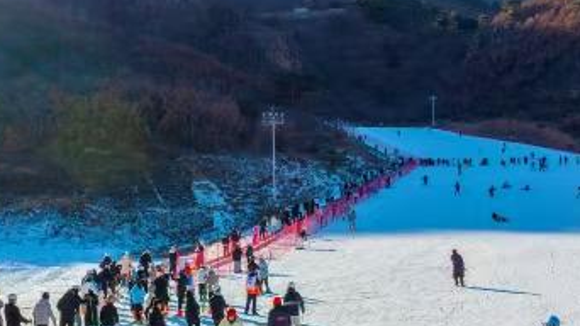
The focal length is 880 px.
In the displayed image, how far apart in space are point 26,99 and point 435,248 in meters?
41.0

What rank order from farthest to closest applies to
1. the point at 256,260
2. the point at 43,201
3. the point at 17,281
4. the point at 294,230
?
1. the point at 43,201
2. the point at 294,230
3. the point at 17,281
4. the point at 256,260

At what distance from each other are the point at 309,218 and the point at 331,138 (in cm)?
2601

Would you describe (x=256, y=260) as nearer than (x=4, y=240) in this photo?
Yes

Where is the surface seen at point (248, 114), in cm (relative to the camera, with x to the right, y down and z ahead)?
(-349, -395, 7277)

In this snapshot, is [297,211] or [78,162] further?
[78,162]

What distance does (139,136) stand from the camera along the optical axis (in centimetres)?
5499

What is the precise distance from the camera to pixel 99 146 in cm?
5233

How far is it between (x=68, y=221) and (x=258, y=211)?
406 inches

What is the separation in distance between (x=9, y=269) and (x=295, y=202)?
751 inches

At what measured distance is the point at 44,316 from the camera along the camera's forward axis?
1398 centimetres

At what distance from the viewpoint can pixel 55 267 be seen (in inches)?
1270

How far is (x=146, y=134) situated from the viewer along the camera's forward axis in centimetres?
5585

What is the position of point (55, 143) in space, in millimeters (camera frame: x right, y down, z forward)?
(-14292, -1216, 52420)

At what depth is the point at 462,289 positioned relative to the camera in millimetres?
23596

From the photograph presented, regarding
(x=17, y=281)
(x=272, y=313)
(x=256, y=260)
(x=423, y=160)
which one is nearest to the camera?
(x=272, y=313)

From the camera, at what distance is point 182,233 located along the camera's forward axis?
42053mm

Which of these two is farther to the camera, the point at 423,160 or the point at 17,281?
the point at 423,160

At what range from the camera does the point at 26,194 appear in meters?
43.8

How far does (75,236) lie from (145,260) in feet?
56.9

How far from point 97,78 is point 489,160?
34765 mm

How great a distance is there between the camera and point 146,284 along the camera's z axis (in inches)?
854

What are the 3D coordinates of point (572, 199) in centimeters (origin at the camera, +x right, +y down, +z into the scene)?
(1355, 183, 4516)
